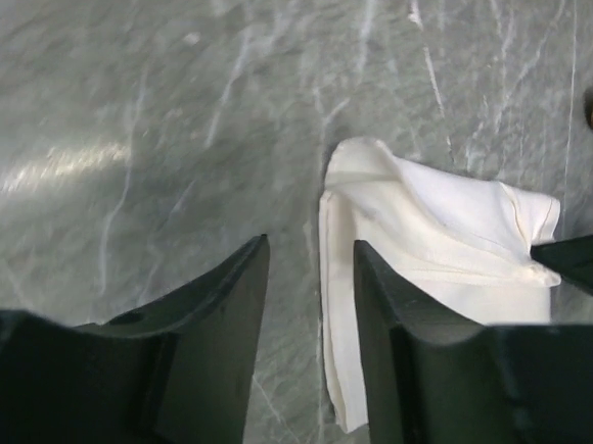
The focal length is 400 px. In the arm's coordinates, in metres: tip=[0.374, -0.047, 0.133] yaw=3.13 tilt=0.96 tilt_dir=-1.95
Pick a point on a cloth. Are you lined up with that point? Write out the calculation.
Cloth: at (457, 235)
Where the gripper would land if lowered straight down: (229, 226)
Offset right in the image ≈ 0.177 m
Offset up in the image ≈ -0.009 m
Image right, in the arm's axes = (cos(yaw), sin(yaw)) = (cos(3.13), sin(3.13)) = (-1.000, 0.012)
Image up, in the arm's axes = (-sin(yaw), cos(yaw)) = (-0.012, -1.000)
Move = offset right × image right + offset up × image up = 0.177 × (-1.000, 0.012) + (-0.009) × (-0.012, -1.000) = (-0.177, 0.011) m
Goal = tip + move = (0.374, -0.047) + (-0.177, 0.011) = (0.197, -0.036) m
Length of the move = √((-0.177)² + 0.011²) = 0.177 m
Lined up (within 0.02 m)? 0.177 ≥ 0.02, so no
